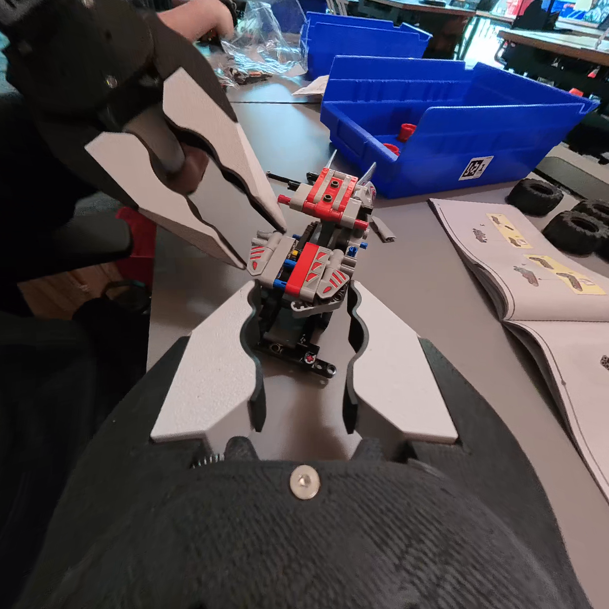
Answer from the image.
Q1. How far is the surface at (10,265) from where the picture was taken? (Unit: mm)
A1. 259 millimetres

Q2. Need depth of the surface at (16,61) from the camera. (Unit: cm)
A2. 12.8 centimetres

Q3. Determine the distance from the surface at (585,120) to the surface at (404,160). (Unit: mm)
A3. 2124 millimetres

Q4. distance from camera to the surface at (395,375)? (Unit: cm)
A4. 7.7 centimetres

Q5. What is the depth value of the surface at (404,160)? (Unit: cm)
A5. 28.8 centimetres

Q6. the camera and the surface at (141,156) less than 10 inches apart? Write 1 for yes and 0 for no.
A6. 1

